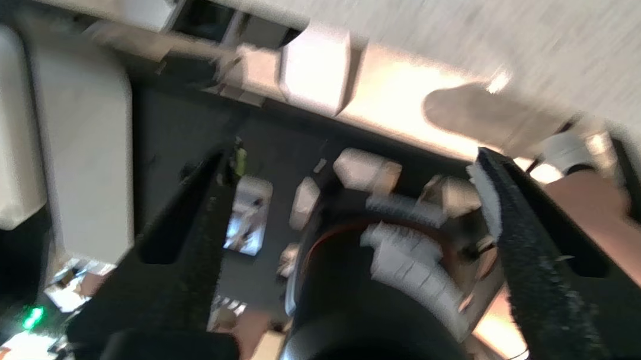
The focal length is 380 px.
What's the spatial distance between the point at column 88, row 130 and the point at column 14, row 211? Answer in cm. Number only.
8.3
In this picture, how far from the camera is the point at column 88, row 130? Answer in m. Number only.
0.222
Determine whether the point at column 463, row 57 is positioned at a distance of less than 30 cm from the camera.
yes
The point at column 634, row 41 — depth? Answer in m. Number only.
0.155
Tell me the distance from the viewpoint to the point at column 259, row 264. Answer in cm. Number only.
24.6
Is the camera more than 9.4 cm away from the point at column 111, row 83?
yes
